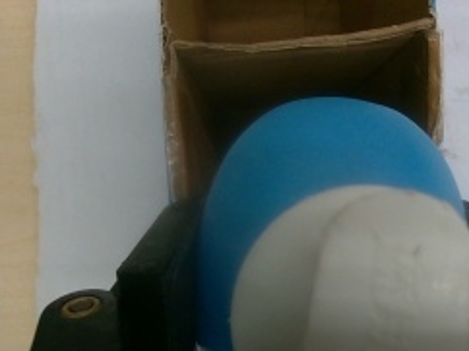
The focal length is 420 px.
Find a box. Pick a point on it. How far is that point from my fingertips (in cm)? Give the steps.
Where the fingertips would meet: pixel (317, 226), depth ~ 11.4 cm
Box: pixel (307, 47), depth ~ 15.4 cm
Forward = object depth - fingertip depth = 15.4 - 11.4 = 4.0 cm
Right of the fingertips ~ 0.0 cm
Down from the fingertips ~ -6.3 cm
Distance = sqrt(forward**2 + right**2 + down**2) = sqrt(4.0**2 + 0.0**2 + (-6.3)**2) = 7.5 cm
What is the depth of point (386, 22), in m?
0.207
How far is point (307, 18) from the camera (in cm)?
31.2
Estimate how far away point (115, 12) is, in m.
0.316
